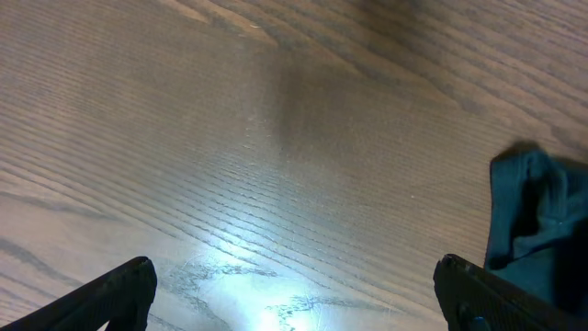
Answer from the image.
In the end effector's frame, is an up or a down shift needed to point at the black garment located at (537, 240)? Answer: Down.
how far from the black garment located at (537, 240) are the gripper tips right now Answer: 10.3in.
